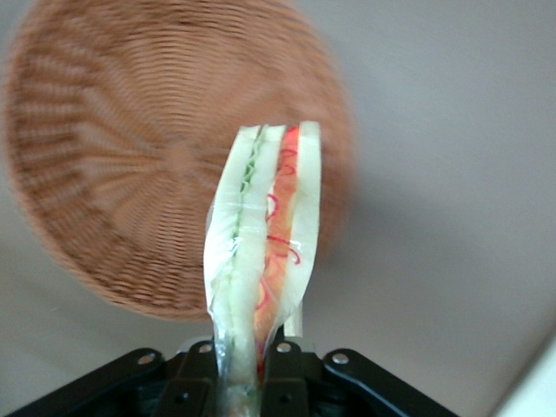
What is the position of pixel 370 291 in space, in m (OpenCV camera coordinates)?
(0.088, 0.076, 0.327)

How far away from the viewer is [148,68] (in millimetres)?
293

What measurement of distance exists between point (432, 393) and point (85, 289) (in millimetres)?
393

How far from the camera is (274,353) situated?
4.49 inches

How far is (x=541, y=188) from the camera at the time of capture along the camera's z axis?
280 millimetres

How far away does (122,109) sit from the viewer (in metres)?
0.31

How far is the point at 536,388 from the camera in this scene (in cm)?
32.6

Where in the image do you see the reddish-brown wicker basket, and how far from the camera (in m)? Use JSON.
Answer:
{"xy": [114, 174], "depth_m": 0.320}

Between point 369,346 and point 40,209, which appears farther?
point 369,346

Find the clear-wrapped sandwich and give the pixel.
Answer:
[265,244]

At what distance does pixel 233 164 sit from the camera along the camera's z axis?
16.0cm

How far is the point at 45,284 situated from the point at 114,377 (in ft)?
1.19

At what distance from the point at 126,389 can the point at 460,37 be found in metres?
0.31

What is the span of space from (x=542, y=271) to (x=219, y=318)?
310 millimetres

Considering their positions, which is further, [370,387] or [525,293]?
[525,293]

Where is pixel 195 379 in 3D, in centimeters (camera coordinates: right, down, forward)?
(-2.4, 4.6, 9.4)

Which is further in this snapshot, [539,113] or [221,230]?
[539,113]

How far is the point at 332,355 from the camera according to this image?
111 millimetres

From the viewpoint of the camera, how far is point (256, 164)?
158mm
